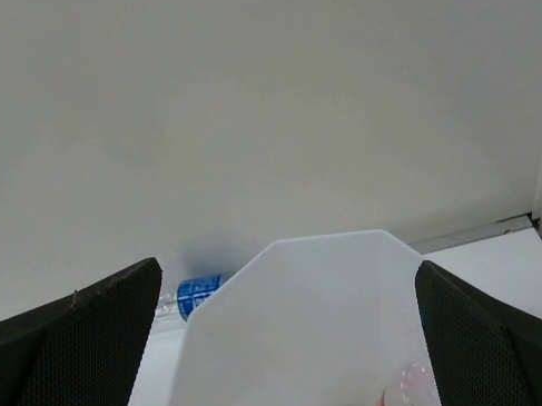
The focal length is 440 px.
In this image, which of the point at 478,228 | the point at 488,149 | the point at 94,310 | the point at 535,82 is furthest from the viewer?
the point at 478,228

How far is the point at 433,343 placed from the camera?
4.88 inches

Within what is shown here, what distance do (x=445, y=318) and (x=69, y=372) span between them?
0.302 ft

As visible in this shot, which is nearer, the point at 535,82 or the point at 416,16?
the point at 416,16

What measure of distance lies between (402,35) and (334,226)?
29.2 cm

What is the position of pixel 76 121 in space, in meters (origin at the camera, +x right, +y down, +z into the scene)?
(-0.204, -0.085, 0.475)

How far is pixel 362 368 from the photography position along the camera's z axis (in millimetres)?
481

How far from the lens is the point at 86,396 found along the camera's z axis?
0.335 feet

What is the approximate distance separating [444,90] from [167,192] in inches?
13.82

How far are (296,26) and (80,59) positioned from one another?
206 millimetres

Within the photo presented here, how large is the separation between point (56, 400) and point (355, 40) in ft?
1.34

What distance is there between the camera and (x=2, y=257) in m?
0.63

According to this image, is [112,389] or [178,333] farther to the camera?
[178,333]

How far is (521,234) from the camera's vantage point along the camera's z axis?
594 millimetres

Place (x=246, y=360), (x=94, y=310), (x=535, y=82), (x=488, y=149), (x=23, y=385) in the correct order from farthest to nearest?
(x=488, y=149)
(x=535, y=82)
(x=246, y=360)
(x=94, y=310)
(x=23, y=385)

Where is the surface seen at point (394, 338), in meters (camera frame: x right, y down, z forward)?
(0.120, 0.132, 0.412)

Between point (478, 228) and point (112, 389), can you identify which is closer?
point (112, 389)

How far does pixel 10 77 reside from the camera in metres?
0.44

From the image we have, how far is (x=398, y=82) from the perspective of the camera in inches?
18.12

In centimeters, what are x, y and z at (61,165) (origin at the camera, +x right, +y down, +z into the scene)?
(-23.8, -4.3, 51.6)

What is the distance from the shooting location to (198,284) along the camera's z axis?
64.4cm

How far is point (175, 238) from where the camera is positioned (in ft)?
2.05

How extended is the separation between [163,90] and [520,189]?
1.621ft
